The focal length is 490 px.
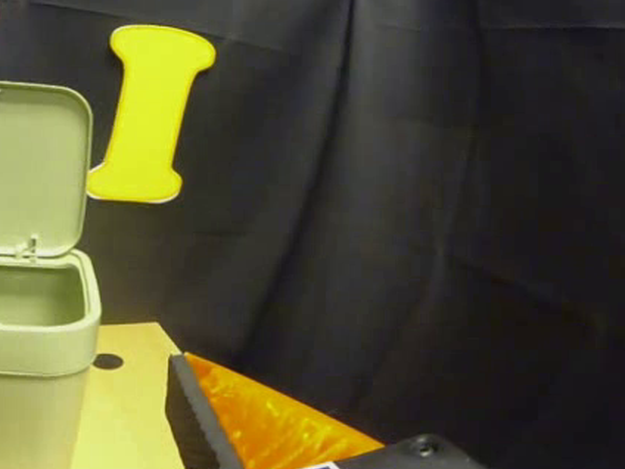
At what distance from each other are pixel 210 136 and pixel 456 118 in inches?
15.43

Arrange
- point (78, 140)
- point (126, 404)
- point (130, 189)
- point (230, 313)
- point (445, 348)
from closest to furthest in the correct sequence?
point (78, 140) < point (126, 404) < point (130, 189) < point (445, 348) < point (230, 313)

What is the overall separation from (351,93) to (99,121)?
41.7 centimetres

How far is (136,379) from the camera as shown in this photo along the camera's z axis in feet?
2.074

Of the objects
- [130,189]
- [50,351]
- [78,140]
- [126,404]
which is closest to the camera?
[50,351]

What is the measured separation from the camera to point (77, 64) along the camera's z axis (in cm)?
52.1

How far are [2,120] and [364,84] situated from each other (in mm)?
578

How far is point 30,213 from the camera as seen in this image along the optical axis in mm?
396

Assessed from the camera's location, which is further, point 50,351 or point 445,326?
point 445,326

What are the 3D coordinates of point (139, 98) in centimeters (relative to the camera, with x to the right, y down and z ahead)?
(-23.1, -21.4, 59.6)

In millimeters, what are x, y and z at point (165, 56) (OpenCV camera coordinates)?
(-189, -278, 592)

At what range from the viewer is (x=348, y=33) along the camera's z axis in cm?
75.9

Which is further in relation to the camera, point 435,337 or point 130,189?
point 435,337

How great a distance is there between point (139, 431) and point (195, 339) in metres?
0.356

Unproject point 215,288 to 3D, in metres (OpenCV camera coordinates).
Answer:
(-0.169, 0.108, 0.837)

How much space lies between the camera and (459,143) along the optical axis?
699mm

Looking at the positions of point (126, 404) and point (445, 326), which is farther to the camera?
point (445, 326)

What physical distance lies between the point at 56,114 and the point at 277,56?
43.0cm

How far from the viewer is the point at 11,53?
1.509 ft

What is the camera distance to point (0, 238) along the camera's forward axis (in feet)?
1.287

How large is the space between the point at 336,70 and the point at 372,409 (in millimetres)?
647

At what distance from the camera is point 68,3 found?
479 mm

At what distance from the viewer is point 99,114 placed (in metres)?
0.570
